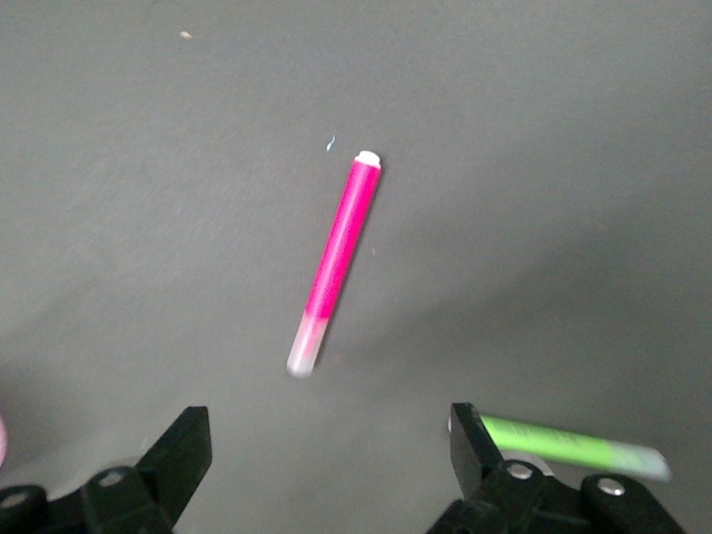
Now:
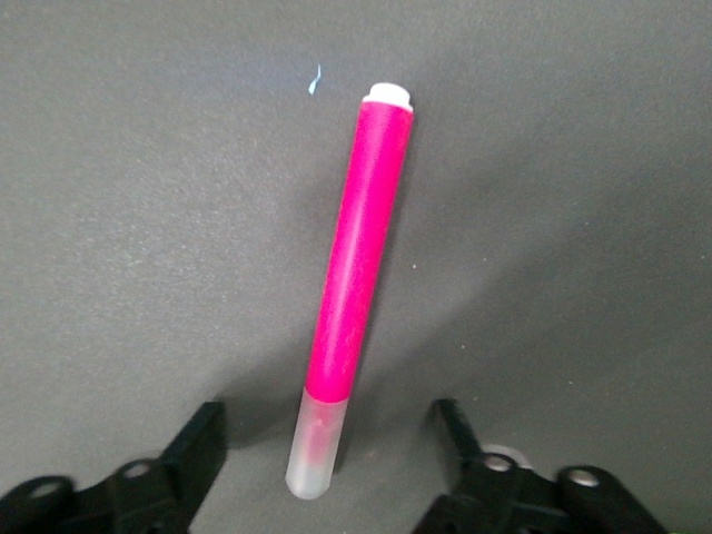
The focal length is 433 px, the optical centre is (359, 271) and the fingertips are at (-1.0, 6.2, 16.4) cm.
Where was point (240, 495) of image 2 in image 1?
[251, 371]
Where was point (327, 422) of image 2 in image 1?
[313, 333]
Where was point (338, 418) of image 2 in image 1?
[321, 331]
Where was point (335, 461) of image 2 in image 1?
[315, 360]
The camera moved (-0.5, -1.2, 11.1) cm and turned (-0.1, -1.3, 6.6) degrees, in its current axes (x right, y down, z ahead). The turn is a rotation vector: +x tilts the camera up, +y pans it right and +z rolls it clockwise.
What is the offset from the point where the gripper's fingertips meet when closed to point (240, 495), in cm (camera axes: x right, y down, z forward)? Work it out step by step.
Match in image 1: (251, 371)
Lens distortion: small
With the camera's turn undone = (251, 371) rotated by (0.1, 1.3, -6.6) degrees = (273, 381)
Disparity in y = 381 - 495 = -114 px
Pixels from centre = 381 - 271 = 110 px
Depth = (focal length · move down - pixels from centre · move ahead) / disparity = (433 · (-1.2) - 110 · 11.1) / (-114) = (-519.6 - 1221) / (-114) = -1740.6 / (-114) = 15.3 cm
Right of the camera = (x - centre x) · depth / focal length = (240 - 359) · 15.3 / 433 = -4.2 cm
Down from the camera = (y - centre y) · depth / focal length = (495 - 271) · 15.3 / 433 = 7.9 cm
Offset = (right, down, depth) - fingertips = (-4.2, 7.9, 15.3) - (-1.0, 6.2, 16.4) = (-3.2, 1.7, -1.1) cm
Between the fingers? maybe
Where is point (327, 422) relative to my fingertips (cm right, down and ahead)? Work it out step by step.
Match in image 1: (313, 333)
Lens distortion: small
With the camera's turn undone = (313, 333) rotated by (0.1, 1.3, -6.6) degrees = (330, 336)
Disparity in y = 336 - 422 = -86 px
Pixels from centre = 336 - 271 = 65 px
Depth = (focal length · move down - pixels from centre · move ahead) / disparity = (433 · (-1.2) - 65 · 11.1) / (-86) = (-519.6 - 721.5) / (-86) = -1241.1 / (-86) = 14.4 cm
Right of the camera = (x - centre x) · depth / focal length = (327 - 359) · 14.4 / 433 = -1.1 cm
Down from the camera = (y - centre y) · depth / focal length = (422 - 271) · 14.4 / 433 = 5.0 cm
Offset = (right, down, depth) - fingertips = (-1.1, 5.0, 14.4) - (-1.0, 6.2, 16.4) = (-0.1, -1.2, -2.0) cm
Between the fingers? maybe
